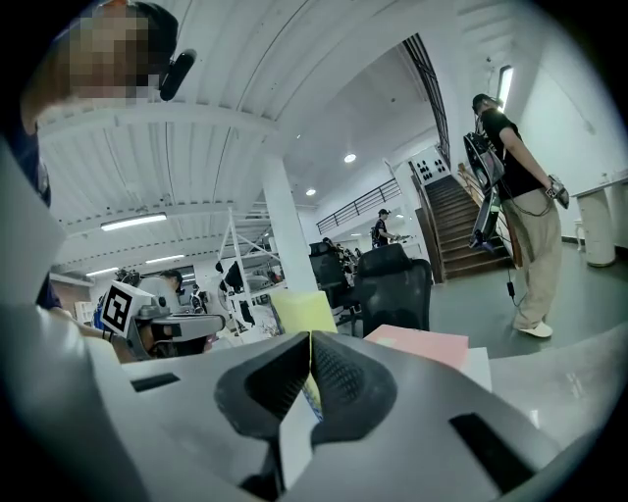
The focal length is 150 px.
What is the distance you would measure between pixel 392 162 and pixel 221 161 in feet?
21.80

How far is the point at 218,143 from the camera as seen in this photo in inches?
53.83

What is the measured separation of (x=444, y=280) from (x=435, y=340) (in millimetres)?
2548

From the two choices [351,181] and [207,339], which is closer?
[207,339]

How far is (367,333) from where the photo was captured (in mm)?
958

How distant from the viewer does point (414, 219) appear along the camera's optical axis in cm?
215.7

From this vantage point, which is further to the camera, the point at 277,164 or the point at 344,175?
the point at 344,175

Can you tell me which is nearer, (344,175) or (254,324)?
(254,324)

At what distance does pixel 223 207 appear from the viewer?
2.62m

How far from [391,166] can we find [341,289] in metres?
6.51

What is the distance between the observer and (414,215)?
2.15 metres

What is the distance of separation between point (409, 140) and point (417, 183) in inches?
126.87

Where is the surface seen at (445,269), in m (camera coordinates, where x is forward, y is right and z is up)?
(2.166, 2.381, -0.229)

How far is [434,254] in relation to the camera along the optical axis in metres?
2.06

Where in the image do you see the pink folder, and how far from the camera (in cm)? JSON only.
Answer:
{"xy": [422, 346], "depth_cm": 32.5}

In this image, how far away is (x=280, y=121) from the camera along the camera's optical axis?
4.307ft

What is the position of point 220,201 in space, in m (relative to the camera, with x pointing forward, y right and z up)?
(2.536, -1.849, 1.083)

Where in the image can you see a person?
(515, 197)

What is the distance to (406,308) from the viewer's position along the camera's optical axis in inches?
30.40
